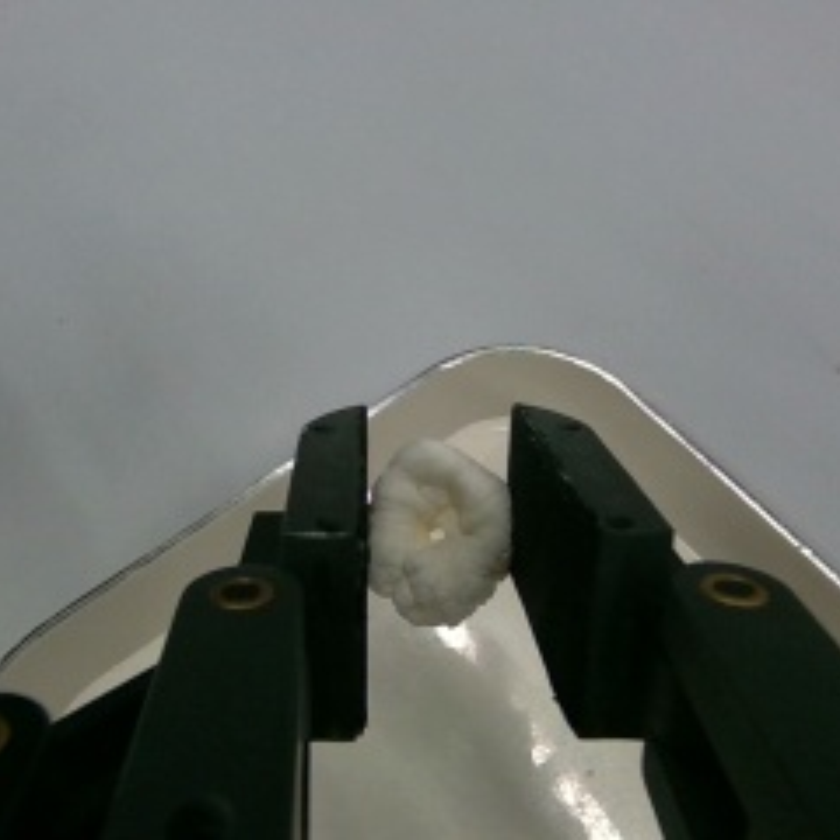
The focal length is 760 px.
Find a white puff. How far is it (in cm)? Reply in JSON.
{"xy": [439, 516], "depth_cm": 8.8}
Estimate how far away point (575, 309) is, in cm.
19.2
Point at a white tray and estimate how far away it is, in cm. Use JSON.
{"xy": [470, 764], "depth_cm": 13.8}
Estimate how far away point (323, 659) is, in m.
0.076
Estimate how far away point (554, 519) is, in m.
0.082
